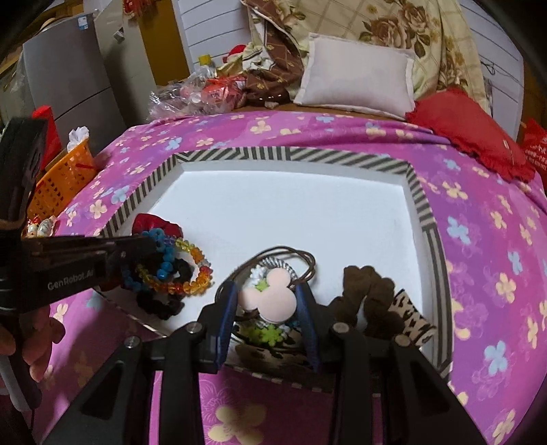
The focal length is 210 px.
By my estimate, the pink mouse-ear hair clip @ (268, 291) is 0.122 m from the camera.
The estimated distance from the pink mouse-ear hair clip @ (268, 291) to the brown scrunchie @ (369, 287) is 0.064 m.
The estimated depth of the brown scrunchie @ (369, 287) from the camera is 0.117 m.
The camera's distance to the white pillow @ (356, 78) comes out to 0.485 m.
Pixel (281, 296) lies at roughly 0.120 m from the camera.
